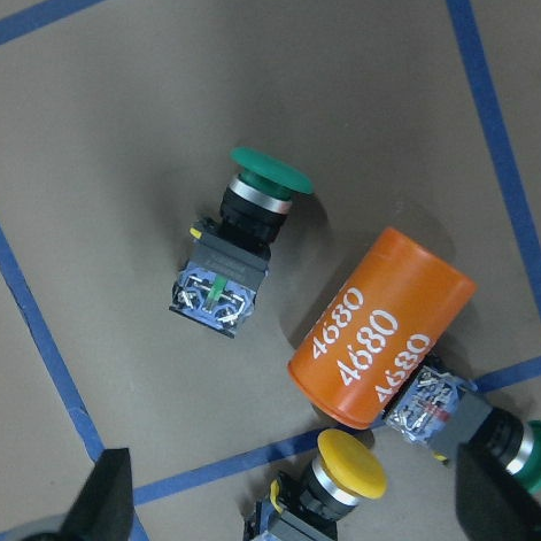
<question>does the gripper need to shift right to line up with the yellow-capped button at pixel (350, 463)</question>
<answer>yes</answer>
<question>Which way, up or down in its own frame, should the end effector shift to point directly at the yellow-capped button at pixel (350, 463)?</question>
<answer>In gripper coordinates, the vertical direction toward the yellow-capped button at pixel (350, 463) is down.</answer>
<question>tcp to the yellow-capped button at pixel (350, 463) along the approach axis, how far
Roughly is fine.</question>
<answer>The yellow-capped button at pixel (350, 463) is 3 in ahead.</answer>
